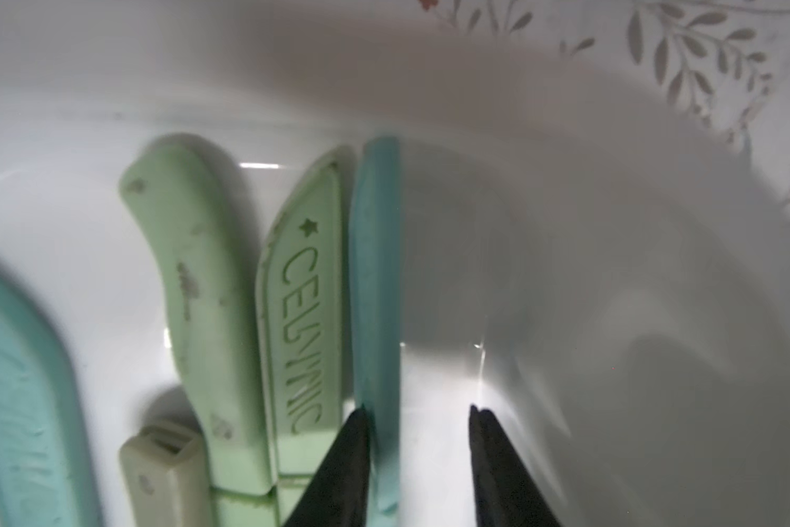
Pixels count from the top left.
the green knives at pixel 194,274 left or right of hand:
left
the grey folded knife at pixel 165,481 left or right of hand:
left
hand-cam up/down offset from the gripper axis to the green knives at pixel 194,274:
up: 4.6cm
